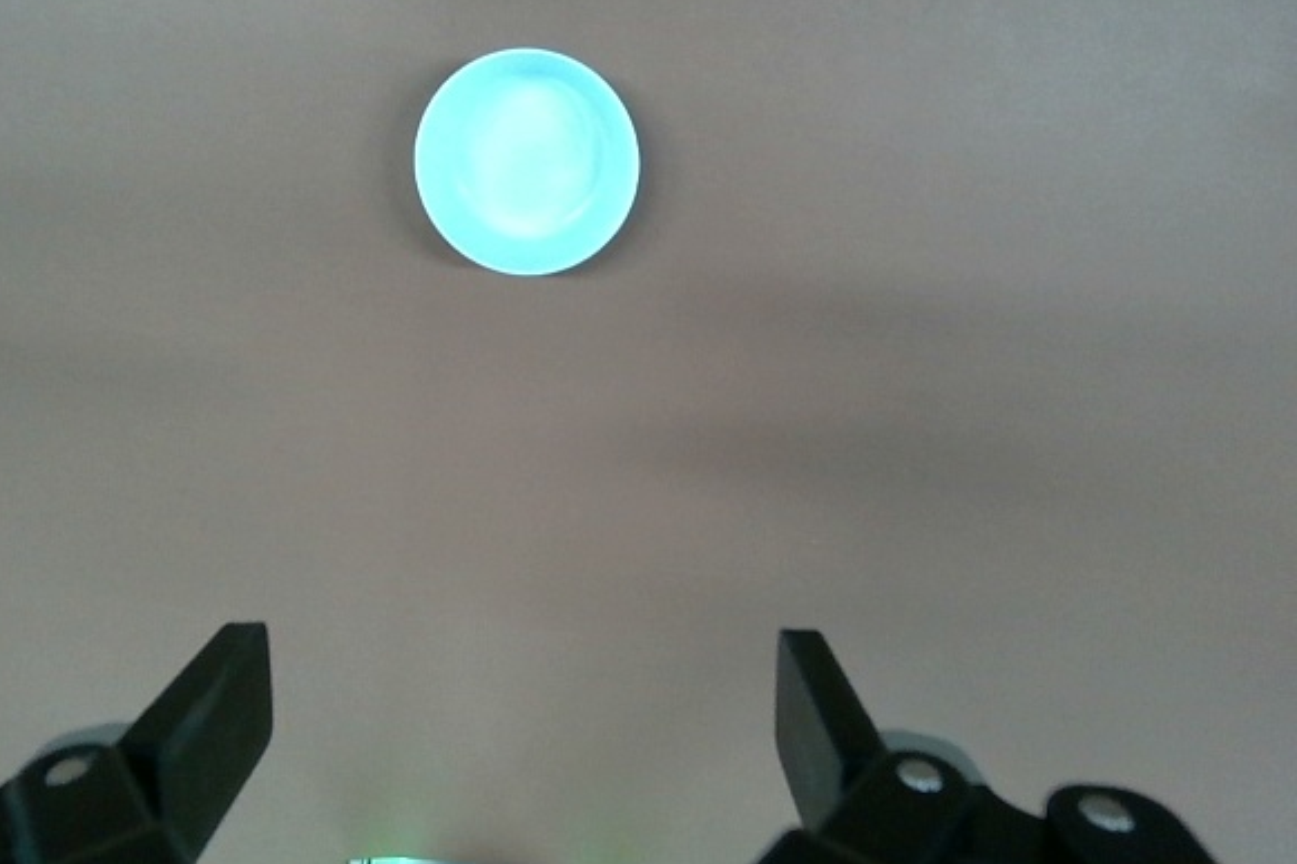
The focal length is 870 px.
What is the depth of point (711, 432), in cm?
55.6
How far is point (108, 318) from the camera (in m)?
0.52
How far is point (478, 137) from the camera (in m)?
0.49
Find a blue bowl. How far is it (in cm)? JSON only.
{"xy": [530, 161], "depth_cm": 50.1}
